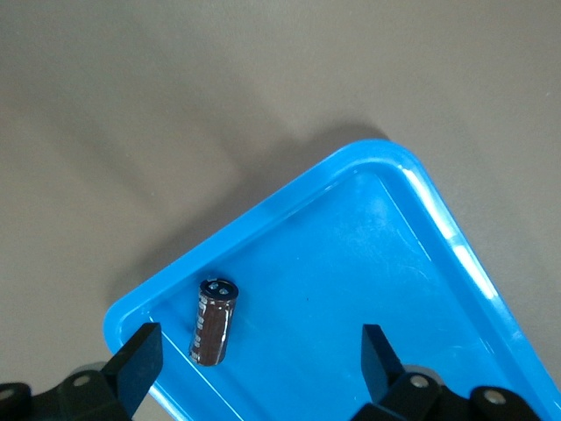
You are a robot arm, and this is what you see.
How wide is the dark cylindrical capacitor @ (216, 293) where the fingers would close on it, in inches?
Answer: 1.0 inches
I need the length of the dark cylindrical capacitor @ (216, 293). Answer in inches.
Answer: 2.6 inches
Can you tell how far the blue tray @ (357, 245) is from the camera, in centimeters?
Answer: 24.9 centimeters
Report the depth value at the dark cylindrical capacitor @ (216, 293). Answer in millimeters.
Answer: 248 millimeters
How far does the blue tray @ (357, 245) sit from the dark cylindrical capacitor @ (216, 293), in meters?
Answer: 0.108 meters
